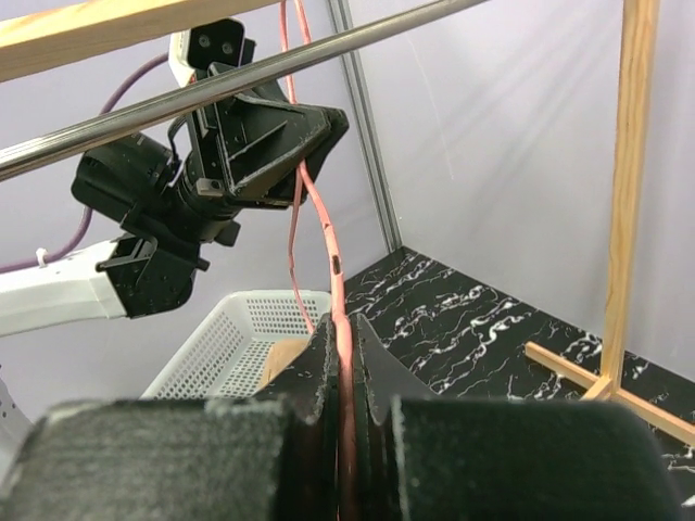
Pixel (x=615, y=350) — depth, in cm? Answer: Approx. 55.4 centimeters.
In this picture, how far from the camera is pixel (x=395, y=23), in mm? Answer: Approx. 222 millimeters.
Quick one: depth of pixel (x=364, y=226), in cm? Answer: Approx. 103.8 centimeters.
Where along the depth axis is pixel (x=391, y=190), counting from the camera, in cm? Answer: Approx. 100.4 centimeters.
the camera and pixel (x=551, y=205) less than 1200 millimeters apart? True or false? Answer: True.
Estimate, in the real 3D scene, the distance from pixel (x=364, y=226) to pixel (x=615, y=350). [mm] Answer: Approx. 614 millimeters.
